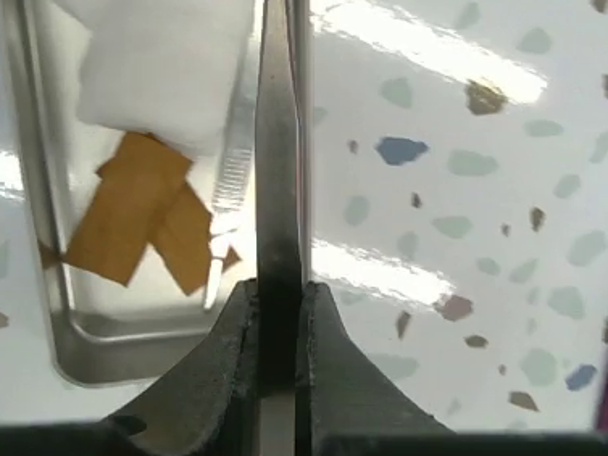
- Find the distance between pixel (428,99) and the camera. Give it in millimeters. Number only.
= 231
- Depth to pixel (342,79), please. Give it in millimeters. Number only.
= 223
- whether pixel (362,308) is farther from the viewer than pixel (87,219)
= yes
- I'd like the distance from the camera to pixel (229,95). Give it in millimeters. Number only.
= 214
